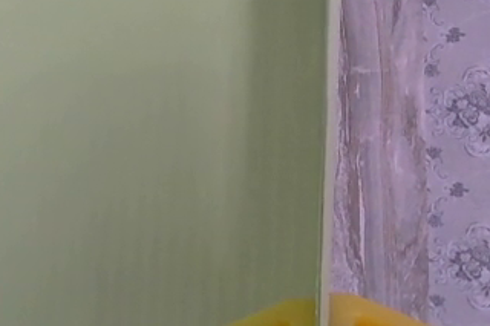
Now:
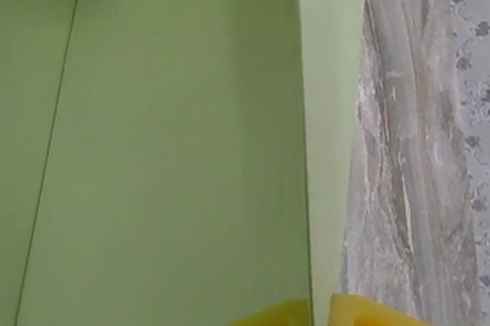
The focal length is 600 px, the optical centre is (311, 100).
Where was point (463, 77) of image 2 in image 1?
[429, 84]
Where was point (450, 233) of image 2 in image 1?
[404, 247]
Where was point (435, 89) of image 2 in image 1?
[401, 92]
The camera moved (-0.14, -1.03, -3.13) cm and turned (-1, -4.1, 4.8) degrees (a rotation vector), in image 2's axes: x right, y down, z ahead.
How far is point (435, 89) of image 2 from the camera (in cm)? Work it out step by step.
Match in image 1: (401, 92)
Lens distortion: small
Without the rotation = (401, 92) rotated by (1, 4.1, -4.8) degrees = (444, 72)
Parallax in y = 72 - 89 = -17 px
Pixels from centre = 72 - 100 = -28 px
Depth = (focal length * move down - pixels from centre * move ahead) / parallax = (600 * (-1.03) - (-28) * (-3.13)) / (-17) = (-618 - 87.64) / (-17) = -705.64 / (-17) = 41.5 cm
